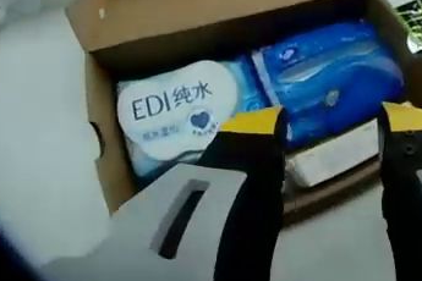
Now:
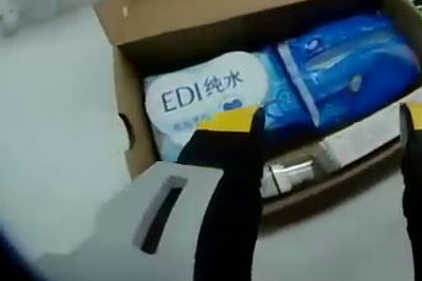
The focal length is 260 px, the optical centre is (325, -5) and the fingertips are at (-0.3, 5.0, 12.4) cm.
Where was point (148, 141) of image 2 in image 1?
[120, 149]
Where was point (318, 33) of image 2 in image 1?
[295, 42]
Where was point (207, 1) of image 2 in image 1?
[183, 4]
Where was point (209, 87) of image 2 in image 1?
[178, 97]
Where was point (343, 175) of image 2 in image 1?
[315, 194]
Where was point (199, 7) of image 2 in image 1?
[174, 11]
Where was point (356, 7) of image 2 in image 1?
[338, 14]
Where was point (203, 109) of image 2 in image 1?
[172, 119]
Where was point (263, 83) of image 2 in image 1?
[232, 95]
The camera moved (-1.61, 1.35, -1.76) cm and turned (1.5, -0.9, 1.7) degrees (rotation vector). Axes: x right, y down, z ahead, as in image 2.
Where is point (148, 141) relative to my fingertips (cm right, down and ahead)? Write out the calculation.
In image 1: (120, 149)
Lens distortion: too large to triangulate
Depth: about 14.7 cm
Right of the camera: about -14.2 cm
Down from the camera: about 11.7 cm
Offset = (right, down, depth) - fingertips = (-14.2, 11.7, 14.7) - (-0.3, 5.0, 12.4) = (-13.9, 6.7, 2.3) cm
Between the fingers? no
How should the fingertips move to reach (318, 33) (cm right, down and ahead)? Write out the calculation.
In image 1: (295, 42)
Lens distortion: small
With the camera's turn undone = (295, 42) rotated by (-1.5, 0.9, -1.7) degrees = (301, 50)
Shift in x = 301 - 318 = -17 px
Pixels from centre = 301 - 325 = -24 px
Depth = (focal length * move right - pixels from centre * move ahead) / shift = (260 * (-1.61) - (-24) * (-1.76)) / (-17) = (-418.6 - 42.24) / (-17) = -460.84 / (-17) = 27.1 cm
Right of the camera = (x - centre x) * depth / focal length = (318 - 325) * 27.1 / 260 = -0.7 cm
Down from the camera = (y - centre y) * depth / focal length = (33 - (-5)) * 27.1 / 260 = 4.0 cm
Offset = (right, down, depth) - fingertips = (-0.7, 4.0, 27.1) - (-0.3, 5.0, 12.4) = (-0.4, -1.0, 14.7) cm
Between the fingers? no
